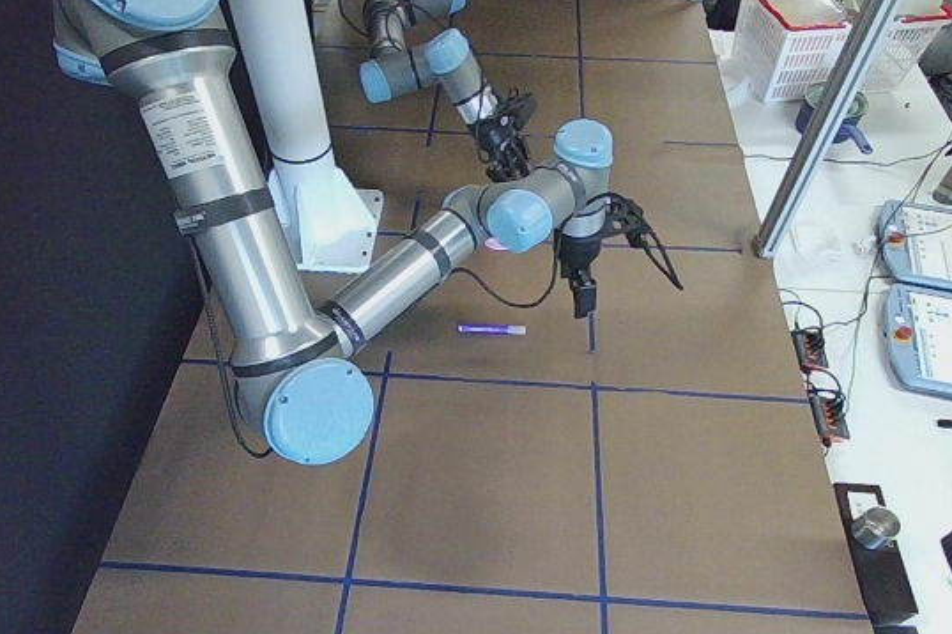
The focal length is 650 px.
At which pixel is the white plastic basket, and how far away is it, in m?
(913, 22), 1.804 m
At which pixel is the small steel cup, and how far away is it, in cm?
(875, 526), 108.4 cm
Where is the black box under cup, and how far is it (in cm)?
(883, 576), 106.6 cm
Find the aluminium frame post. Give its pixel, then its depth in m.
(825, 41), 1.795 m
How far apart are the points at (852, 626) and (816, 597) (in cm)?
5.8
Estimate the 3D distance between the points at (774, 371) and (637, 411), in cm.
29.2
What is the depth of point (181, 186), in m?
0.61
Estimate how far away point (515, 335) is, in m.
1.30
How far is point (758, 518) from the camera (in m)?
1.08
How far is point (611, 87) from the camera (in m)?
1.84
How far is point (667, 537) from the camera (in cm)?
106.4
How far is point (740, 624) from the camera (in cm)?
98.5
